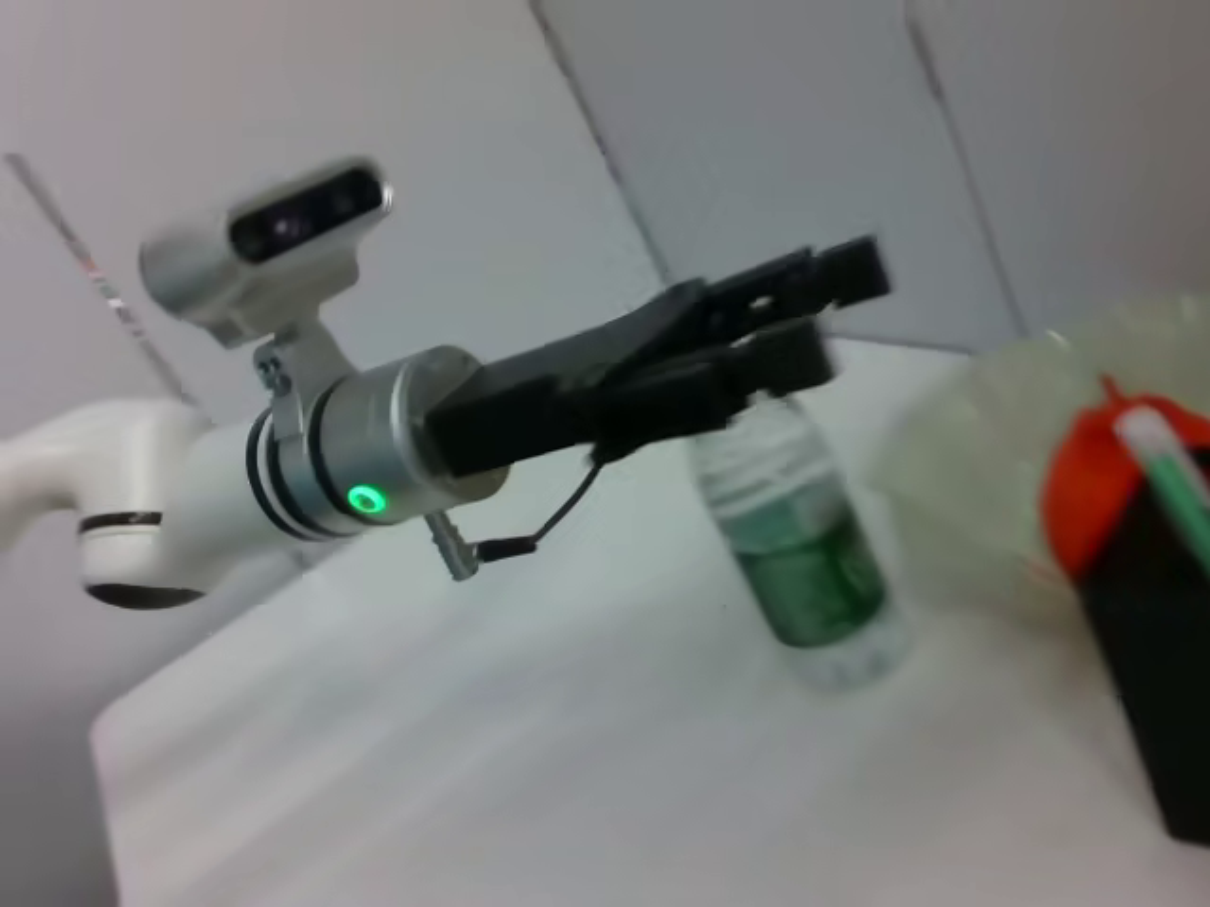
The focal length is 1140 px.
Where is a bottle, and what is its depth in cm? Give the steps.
Position in the image: (766, 473)
Opposite edges: (744, 572), (857, 520)
Size in the image = sqrt((857 - 744)^2 + (572 - 520)^2) = 124 px
True size: about 5.4 cm
Distance = focal length * true size / size in the image = 1140 * 5.4 / 124 = 49.6 cm
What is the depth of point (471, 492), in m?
0.430
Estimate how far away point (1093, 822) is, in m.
0.404
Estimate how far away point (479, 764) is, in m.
0.593
